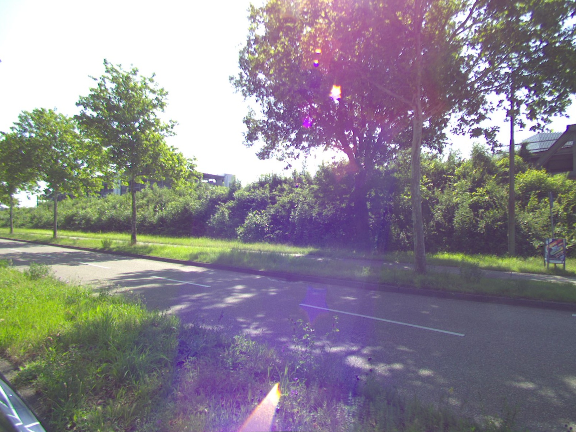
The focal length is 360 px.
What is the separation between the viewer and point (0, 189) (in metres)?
43.4

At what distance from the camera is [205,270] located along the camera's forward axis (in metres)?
13.5

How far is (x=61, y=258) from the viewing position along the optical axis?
17435mm

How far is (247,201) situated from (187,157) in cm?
1101

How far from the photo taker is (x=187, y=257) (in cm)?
1599

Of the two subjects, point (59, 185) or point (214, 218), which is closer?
point (59, 185)

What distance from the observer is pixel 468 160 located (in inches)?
931

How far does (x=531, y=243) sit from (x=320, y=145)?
1110cm

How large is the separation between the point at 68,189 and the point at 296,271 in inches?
1024

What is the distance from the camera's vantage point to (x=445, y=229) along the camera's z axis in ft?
67.1

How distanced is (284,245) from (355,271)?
565 inches

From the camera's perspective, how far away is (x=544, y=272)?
12684mm

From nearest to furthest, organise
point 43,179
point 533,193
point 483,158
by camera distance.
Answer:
point 533,193 → point 483,158 → point 43,179

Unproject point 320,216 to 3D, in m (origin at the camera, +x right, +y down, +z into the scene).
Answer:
(2.45, 0.02, 27.37)

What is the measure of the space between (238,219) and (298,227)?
30.8ft

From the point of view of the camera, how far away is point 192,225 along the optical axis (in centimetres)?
3691

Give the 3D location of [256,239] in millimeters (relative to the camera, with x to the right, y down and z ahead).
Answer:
(-2655, 1918, 29792)

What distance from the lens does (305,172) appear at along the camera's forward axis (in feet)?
114

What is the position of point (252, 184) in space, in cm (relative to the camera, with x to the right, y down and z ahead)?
(-382, -329, 3817)

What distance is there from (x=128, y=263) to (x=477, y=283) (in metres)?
13.3

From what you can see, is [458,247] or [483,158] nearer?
[458,247]

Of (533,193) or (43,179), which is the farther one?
(43,179)

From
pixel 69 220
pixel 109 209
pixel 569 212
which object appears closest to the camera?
pixel 569 212
